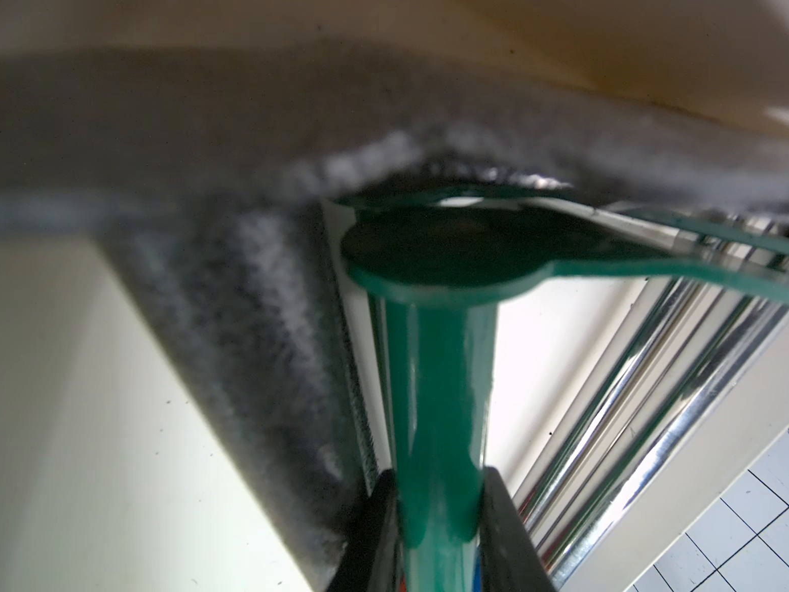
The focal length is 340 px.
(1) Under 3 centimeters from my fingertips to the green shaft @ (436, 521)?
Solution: Yes.
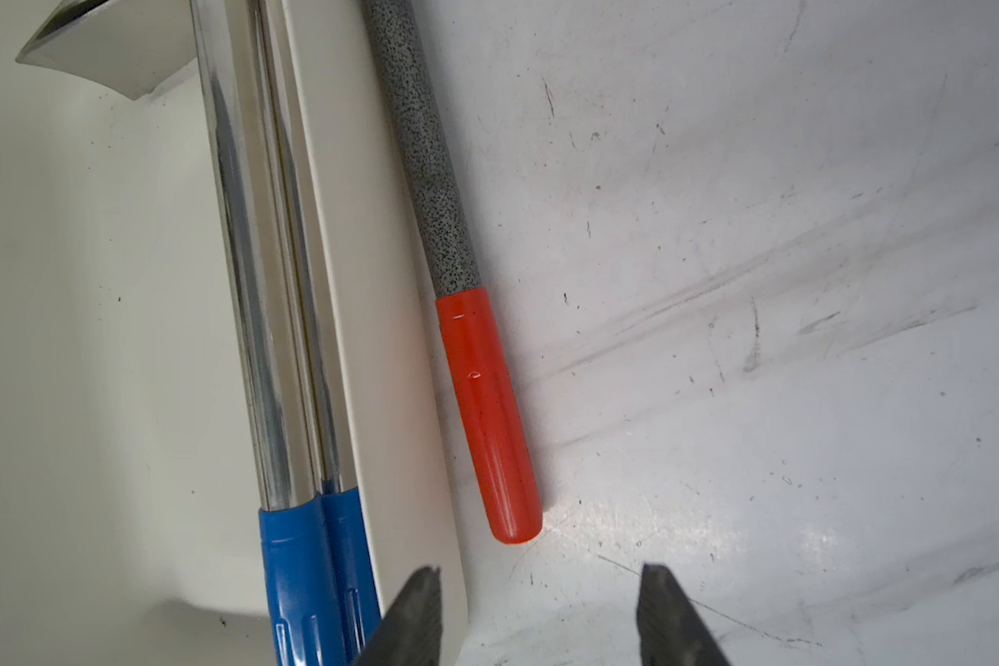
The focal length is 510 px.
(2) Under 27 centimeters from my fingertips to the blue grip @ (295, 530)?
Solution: Yes.
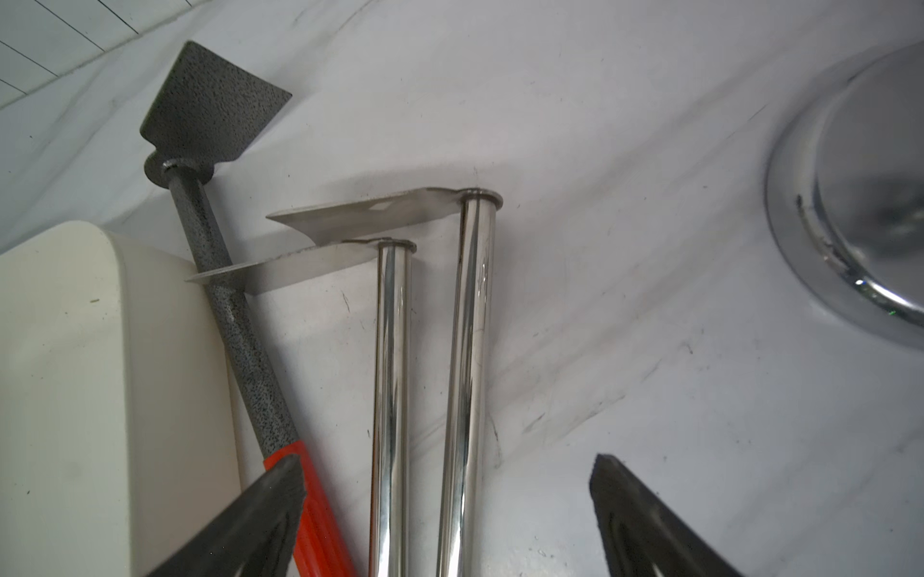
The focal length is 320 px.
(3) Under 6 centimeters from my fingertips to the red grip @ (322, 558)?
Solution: No.
